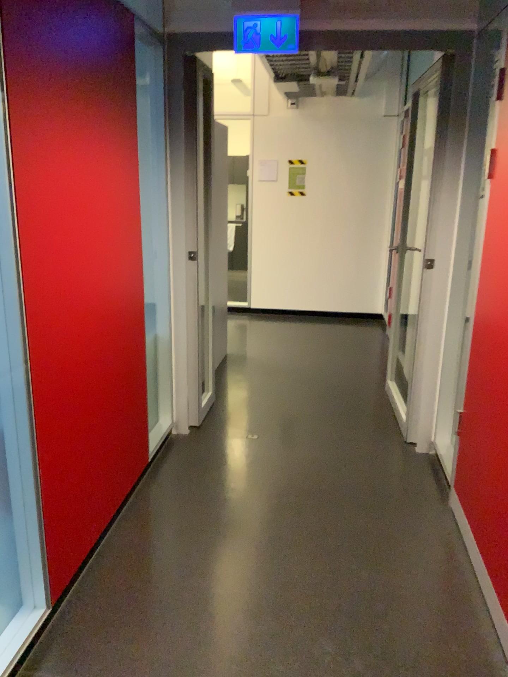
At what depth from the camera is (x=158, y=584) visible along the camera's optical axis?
2123 millimetres

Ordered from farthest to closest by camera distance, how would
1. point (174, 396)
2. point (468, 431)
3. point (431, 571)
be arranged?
point (174, 396) > point (468, 431) > point (431, 571)

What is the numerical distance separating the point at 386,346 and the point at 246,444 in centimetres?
153

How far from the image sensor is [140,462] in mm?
2807

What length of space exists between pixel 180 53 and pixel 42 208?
164 cm

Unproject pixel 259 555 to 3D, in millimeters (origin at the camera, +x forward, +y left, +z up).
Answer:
(2303, -26, -913)

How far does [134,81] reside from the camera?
2.60m

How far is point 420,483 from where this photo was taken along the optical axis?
2881mm

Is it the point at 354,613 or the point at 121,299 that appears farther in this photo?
the point at 121,299

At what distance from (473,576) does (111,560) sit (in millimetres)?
1408

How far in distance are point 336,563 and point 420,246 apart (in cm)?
174

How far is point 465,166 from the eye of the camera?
2803mm

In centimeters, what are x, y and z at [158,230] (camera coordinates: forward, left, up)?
(293, 49, 52)

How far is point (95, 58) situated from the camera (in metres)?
2.03

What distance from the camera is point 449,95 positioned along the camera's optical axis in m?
2.83

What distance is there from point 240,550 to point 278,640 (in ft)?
1.58

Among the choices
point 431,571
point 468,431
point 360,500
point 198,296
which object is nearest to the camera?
point 431,571

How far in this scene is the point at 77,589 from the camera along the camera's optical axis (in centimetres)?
209

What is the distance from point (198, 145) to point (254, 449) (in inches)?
68.4

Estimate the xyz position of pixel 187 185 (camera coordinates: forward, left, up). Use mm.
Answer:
(3117, 358, 804)

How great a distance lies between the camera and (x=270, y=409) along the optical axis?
12.4 ft

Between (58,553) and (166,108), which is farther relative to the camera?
(166,108)

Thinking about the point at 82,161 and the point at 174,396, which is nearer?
the point at 82,161
